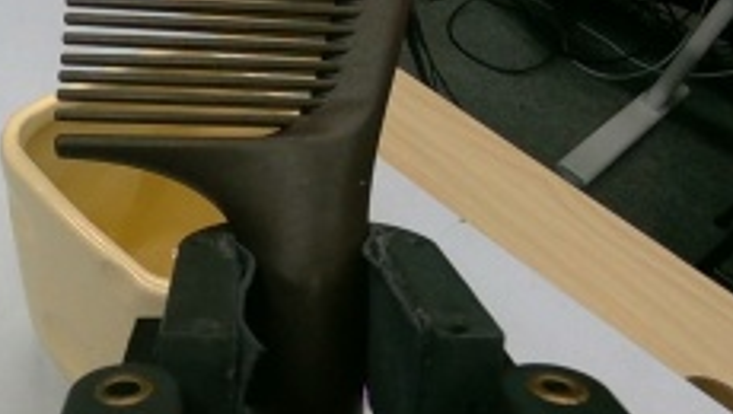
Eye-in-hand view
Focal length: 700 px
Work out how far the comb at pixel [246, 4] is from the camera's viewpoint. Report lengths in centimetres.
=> about 9.8cm
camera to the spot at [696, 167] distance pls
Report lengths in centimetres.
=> about 157.3cm
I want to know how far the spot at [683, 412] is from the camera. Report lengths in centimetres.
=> about 31.1cm
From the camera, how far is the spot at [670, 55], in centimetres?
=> about 170.1cm
